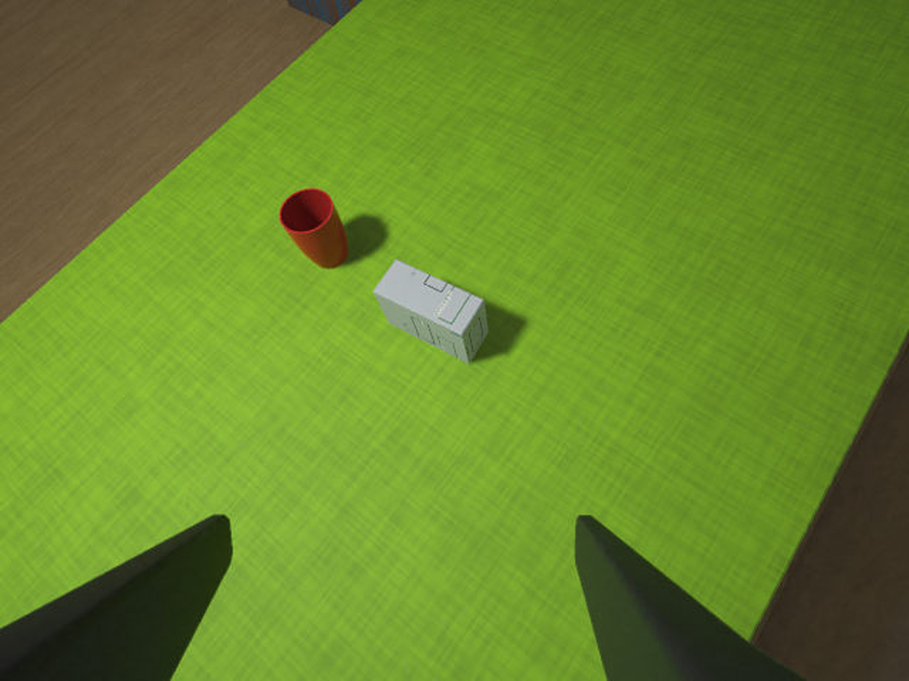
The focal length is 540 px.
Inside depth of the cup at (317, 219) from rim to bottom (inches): 2.3
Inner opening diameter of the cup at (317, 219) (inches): 1.7
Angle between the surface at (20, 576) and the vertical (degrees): 90
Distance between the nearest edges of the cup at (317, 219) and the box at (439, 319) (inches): 2.6
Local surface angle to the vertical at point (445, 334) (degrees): 1
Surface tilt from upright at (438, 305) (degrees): 90
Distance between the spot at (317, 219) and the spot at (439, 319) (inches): 6.6
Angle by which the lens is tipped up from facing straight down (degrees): 25
